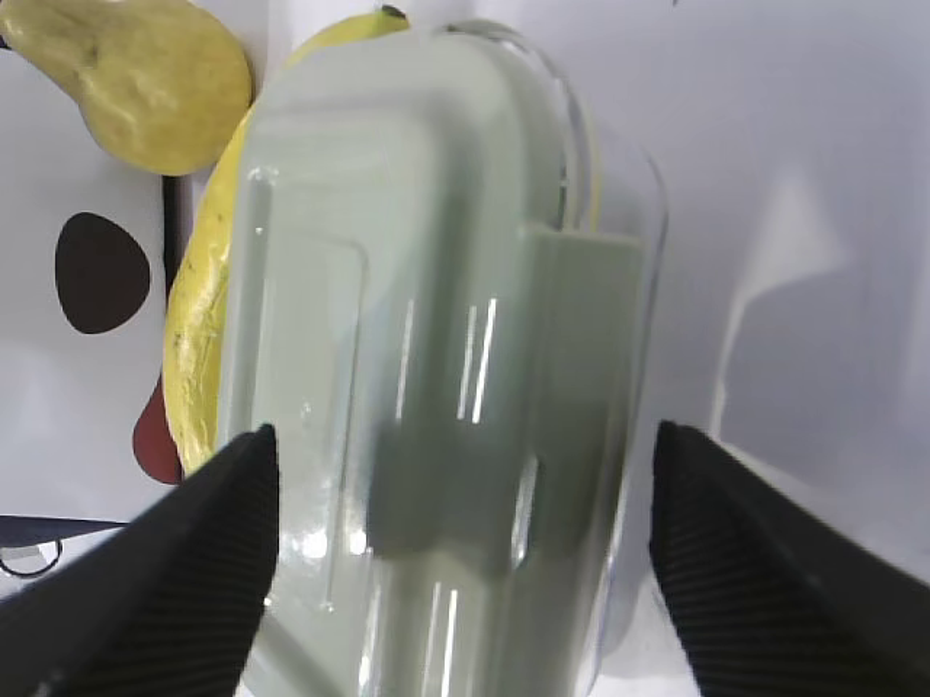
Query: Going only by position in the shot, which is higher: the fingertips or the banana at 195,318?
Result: the banana at 195,318
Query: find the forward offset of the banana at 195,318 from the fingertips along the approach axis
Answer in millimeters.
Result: 129 millimeters
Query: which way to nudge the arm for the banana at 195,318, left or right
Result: left
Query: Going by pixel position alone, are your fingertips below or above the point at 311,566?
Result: above
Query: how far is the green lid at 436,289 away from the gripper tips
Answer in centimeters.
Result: 3.6 centimeters
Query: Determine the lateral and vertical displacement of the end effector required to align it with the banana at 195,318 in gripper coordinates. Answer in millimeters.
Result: 90 millimeters to the left, then 29 millimeters down
